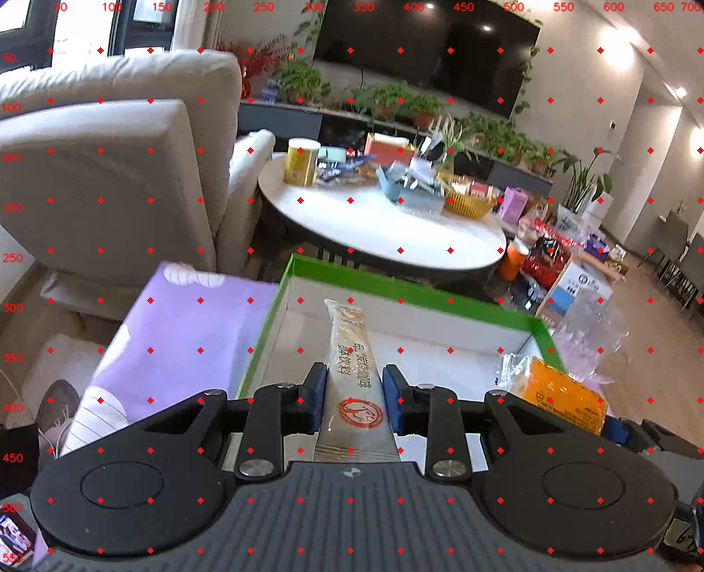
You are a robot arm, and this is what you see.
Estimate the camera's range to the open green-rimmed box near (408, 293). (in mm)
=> 302 millimeters.
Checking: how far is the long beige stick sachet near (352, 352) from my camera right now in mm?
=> 148 millimeters.
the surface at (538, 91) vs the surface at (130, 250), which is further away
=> The surface at (538, 91).
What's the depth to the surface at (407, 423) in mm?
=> 97 millimeters.
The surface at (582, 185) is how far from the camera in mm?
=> 2330 millimeters.
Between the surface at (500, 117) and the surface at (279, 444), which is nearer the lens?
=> The surface at (279, 444).
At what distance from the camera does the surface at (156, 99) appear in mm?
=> 328 millimeters.
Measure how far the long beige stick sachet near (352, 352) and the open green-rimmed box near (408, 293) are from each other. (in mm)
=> 165 millimeters.
